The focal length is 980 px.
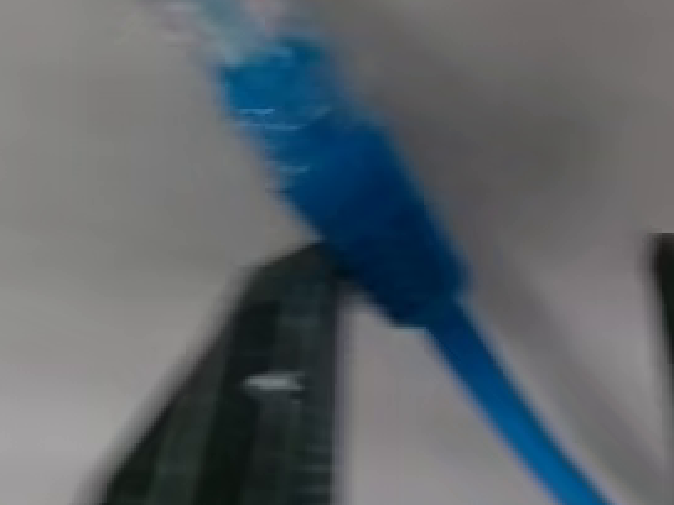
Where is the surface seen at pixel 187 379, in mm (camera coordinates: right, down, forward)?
(-11, 10, 76)

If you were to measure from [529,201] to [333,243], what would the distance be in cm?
2.3

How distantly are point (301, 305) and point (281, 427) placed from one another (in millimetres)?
11

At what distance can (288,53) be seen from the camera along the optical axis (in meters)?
0.09

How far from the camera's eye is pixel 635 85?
10.2 cm

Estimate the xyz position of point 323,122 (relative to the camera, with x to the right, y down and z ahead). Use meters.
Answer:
(-0.001, -0.012, 0.093)

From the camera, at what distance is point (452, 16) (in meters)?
0.09

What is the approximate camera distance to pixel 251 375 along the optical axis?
0.07 metres

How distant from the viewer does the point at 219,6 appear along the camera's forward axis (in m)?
0.09

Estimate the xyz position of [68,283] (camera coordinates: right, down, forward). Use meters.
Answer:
(-0.025, 0.003, 0.096)

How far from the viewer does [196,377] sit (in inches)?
3.00

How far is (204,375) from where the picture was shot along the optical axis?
0.249ft

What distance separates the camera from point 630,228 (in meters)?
0.11

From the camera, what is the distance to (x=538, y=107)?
0.10 meters

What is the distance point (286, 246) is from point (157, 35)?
0.077 ft
